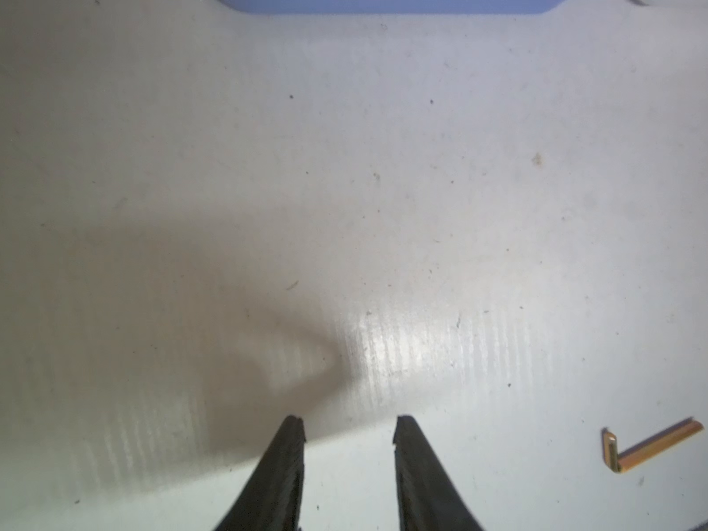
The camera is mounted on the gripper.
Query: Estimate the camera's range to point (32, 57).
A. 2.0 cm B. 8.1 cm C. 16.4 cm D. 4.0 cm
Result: B.
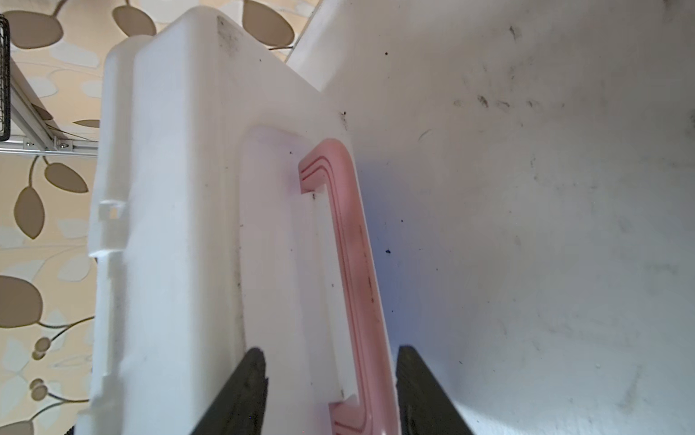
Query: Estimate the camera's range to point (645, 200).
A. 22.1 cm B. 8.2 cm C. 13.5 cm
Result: C.
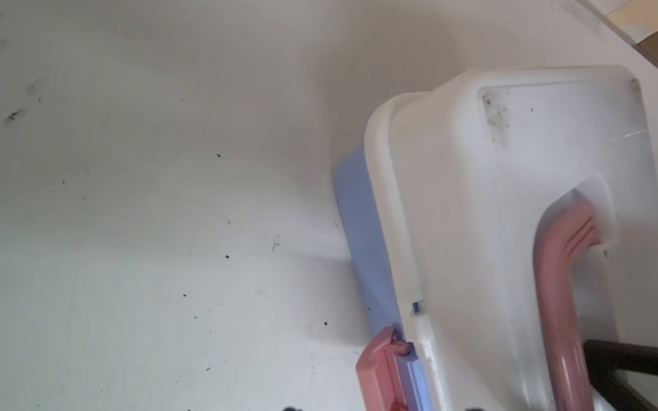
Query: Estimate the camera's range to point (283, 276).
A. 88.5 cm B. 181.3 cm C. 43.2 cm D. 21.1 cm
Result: D.
